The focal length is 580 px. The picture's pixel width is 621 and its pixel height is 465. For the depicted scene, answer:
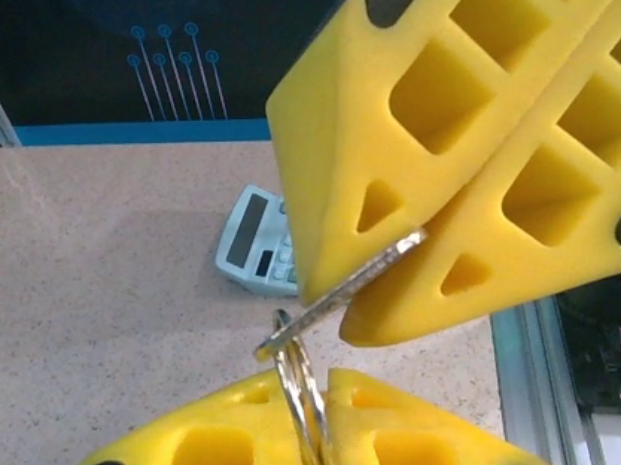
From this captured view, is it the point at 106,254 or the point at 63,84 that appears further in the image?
the point at 63,84

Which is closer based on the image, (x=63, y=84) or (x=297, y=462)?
(x=297, y=462)

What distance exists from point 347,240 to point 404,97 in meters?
0.020

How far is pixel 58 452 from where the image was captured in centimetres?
46.7

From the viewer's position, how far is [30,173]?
2.461 ft

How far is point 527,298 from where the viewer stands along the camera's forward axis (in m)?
0.074

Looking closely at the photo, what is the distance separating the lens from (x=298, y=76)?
0.076 meters

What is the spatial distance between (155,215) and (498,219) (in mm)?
623

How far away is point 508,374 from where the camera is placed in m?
0.469

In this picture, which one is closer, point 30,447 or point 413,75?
point 413,75

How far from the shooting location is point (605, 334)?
464 mm

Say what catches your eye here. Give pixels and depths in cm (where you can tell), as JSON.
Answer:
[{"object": "calculator", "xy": [256, 236], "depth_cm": 57.0}, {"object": "keyring", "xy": [298, 377]}, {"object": "flat silvery key", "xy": [341, 291], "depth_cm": 7.1}]

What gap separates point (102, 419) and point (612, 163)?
48.7 cm

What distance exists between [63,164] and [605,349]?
656 mm

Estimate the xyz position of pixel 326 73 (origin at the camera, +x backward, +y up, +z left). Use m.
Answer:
(-0.069, 0.019, -0.002)

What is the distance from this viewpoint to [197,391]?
49.1 centimetres

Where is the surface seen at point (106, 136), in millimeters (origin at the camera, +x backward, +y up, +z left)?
(-831, 140, 297)

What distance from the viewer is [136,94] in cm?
79.5
